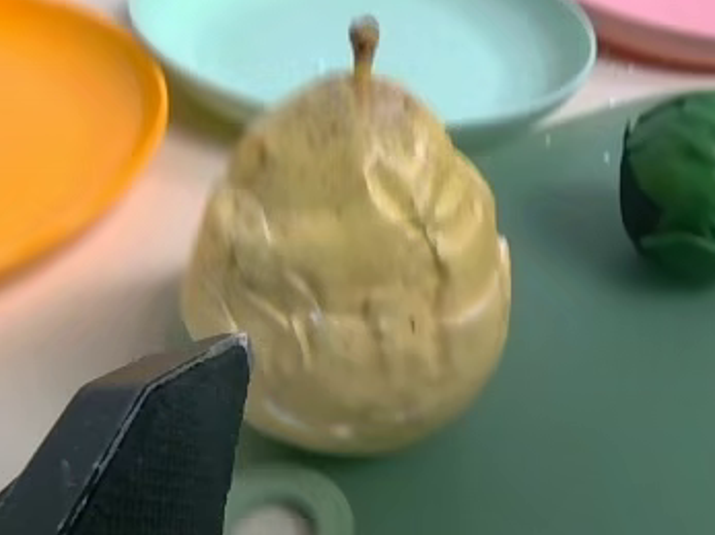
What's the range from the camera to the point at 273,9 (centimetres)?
38.3 centimetres
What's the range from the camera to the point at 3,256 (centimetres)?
22.5 centimetres
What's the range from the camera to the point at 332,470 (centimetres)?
19.4 centimetres
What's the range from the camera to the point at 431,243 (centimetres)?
16.0 centimetres
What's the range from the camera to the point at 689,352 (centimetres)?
23.0 centimetres
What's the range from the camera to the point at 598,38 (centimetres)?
38.8 centimetres
